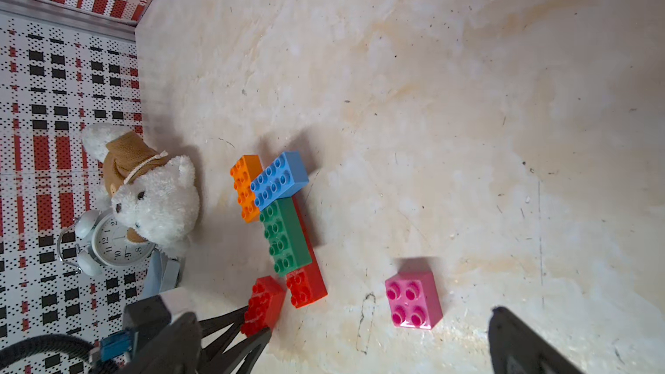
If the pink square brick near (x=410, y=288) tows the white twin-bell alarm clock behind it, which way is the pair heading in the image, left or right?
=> right
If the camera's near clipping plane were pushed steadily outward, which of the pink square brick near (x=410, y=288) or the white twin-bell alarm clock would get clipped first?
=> the pink square brick
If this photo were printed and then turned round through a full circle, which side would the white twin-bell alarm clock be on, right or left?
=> left
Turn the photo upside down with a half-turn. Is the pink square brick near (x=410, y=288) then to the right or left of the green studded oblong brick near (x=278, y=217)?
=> left
